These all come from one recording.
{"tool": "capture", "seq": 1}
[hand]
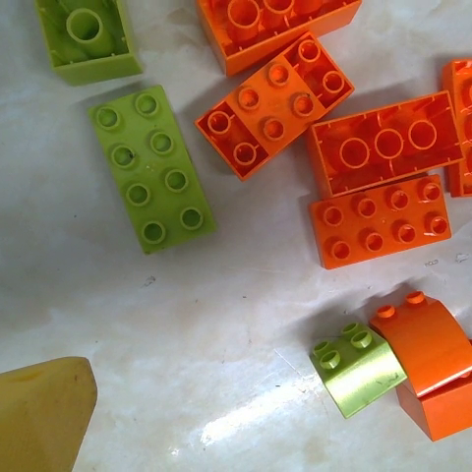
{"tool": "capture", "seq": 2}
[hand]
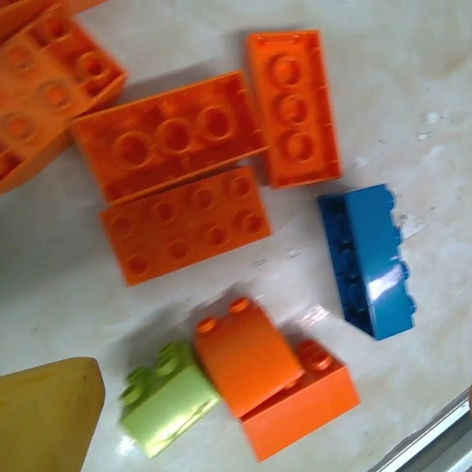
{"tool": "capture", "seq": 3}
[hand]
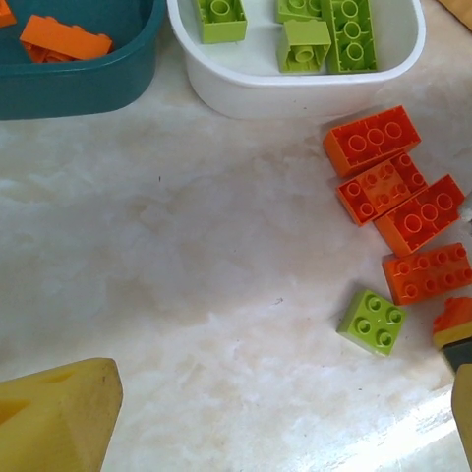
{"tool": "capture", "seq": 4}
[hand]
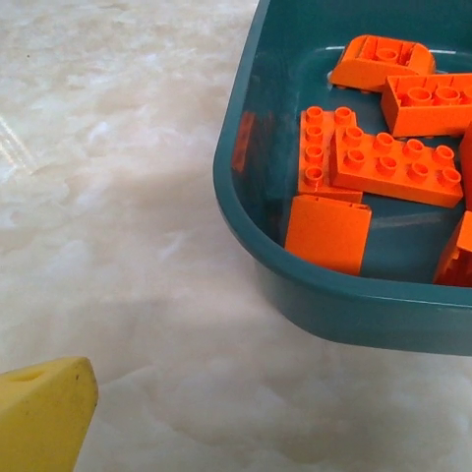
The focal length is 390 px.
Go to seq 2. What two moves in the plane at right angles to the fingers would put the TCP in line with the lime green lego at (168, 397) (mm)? 43 left / 39 down
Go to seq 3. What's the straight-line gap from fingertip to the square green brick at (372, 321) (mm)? 161
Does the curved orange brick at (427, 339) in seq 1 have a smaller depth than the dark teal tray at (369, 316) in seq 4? no
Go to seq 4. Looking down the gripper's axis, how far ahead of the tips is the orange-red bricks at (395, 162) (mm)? 109
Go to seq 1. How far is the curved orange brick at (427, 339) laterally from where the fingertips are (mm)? 60 right
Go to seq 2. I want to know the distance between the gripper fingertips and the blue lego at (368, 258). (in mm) 77
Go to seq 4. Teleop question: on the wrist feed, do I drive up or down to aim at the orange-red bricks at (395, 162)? up
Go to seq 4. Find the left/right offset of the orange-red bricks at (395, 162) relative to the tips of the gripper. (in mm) 50 right
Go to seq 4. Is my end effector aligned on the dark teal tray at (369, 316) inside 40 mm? yes
